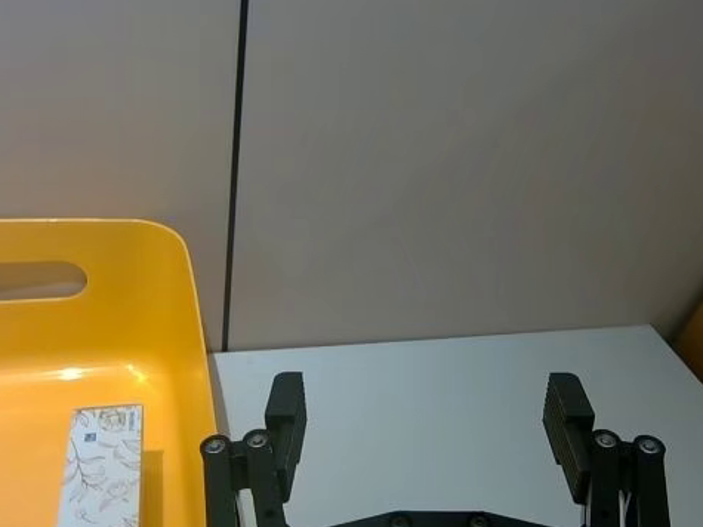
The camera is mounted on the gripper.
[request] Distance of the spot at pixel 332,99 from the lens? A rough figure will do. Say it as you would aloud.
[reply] Thirty-five centimetres.
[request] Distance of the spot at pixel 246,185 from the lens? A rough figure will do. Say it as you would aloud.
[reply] Thirty-seven centimetres.
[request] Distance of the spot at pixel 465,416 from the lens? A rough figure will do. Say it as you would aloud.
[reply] Forty-four centimetres.
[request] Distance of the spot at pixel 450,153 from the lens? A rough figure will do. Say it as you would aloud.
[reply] Thirty-nine centimetres.
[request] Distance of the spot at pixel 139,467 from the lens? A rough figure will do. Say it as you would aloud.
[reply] Twenty-nine centimetres.
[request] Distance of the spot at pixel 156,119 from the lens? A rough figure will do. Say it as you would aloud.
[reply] Thirty-three centimetres.
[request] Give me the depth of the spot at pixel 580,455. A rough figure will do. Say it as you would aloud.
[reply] Fourteen centimetres.
